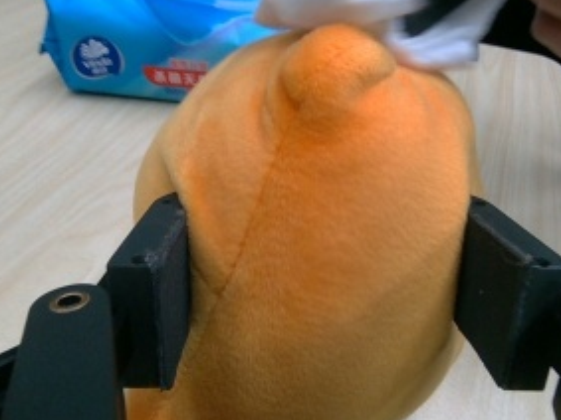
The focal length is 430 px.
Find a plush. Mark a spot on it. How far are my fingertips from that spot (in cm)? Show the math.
Where the fingertips would meet: pixel (316, 219), depth ≈ 11.4 cm
Plush: pixel (312, 149), depth ≈ 7.5 cm
Ahead = object depth − fingertip depth = 7.5 − 11.4 = -3.9 cm
Right of the fingertips ≈ -0.4 cm
Down from the fingertips ≈ -1.5 cm
Straight-line distance = √(ahead² + right² + down²) = √((-3.9)² + (-0.4)² + (-1.5)²) = 4.2 cm
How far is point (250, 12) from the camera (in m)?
0.269
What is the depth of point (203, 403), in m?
0.080
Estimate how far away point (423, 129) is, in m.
0.079
